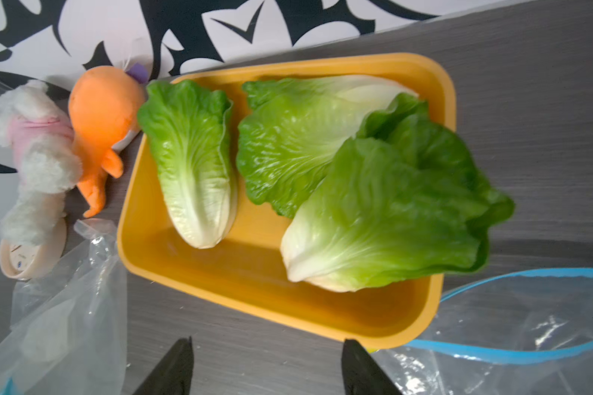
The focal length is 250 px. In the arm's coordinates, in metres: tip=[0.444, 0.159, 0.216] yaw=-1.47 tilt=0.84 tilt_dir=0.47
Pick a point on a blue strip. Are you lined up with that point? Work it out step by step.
Blue strip: at (517, 359)
Going straight down, the gripper lands at: (336, 318)
Gap right in the image ≈ 0.133 m
Gap up in the image ≈ -0.026 m
Image right, in the arm's axes = (cos(yaw), sin(yaw)) = (cos(-1.47), sin(-1.47)) = (0.101, -0.995)
Image up, in the arm's axes = (-sin(yaw), cos(yaw)) = (0.995, 0.101)
Move = gap right × image right + gap up × image up = 0.133 × (0.101, -0.995) + (-0.026) × (0.995, 0.101) = (-0.012, -0.135) m
New position = tip + move = (0.444, 0.159) + (-0.012, -0.135) = (0.432, 0.024) m
Distance to move = √((-0.012)² + (-0.135)²) = 0.136 m
Lined up (within 0.02 m)? 0.136 ≥ 0.02, so no
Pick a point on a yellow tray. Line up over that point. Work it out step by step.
Yellow tray: at (235, 273)
Going straight down, the gripper lands at: (336, 318)
Gap right in the image ≈ -0.127 m
Gap up in the image ≈ 0.041 m
Image right, in the arm's axes = (cos(yaw), sin(yaw)) = (cos(-1.47), sin(-1.47)) = (0.101, -0.995)
Image up, in the arm's axes = (-sin(yaw), cos(yaw)) = (0.995, 0.101)
Move = gap right × image right + gap up × image up = -0.127 × (0.101, -0.995) + 0.041 × (0.995, 0.101) = (0.028, 0.131) m
New position = tip + move = (0.444, 0.159) + (0.028, 0.131) = (0.472, 0.290) m
Distance to move = √(0.028² + 0.131²) = 0.134 m
Lined up before moving (within 0.02 m)? 0.134 ≥ 0.02, so no
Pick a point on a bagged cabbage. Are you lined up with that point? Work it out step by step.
Bagged cabbage: at (183, 116)
Going straight down, the gripper lands at: (336, 318)
Gap right in the image ≈ -0.136 m
Gap up in the image ≈ 0.186 m
Image right, in the arm's axes = (cos(yaw), sin(yaw)) = (cos(-1.47), sin(-1.47)) = (0.101, -0.995)
Image up, in the arm's axes = (-sin(yaw), cos(yaw)) = (0.995, 0.101)
Move = gap right × image right + gap up × image up = -0.136 × (0.101, -0.995) + 0.186 × (0.995, 0.101) = (0.171, 0.154) m
New position = tip + move = (0.444, 0.159) + (0.171, 0.154) = (0.615, 0.313) m
Distance to move = √(0.171² + 0.154²) = 0.230 m
Lined up (within 0.02 m)? 0.230 ≥ 0.02, so no
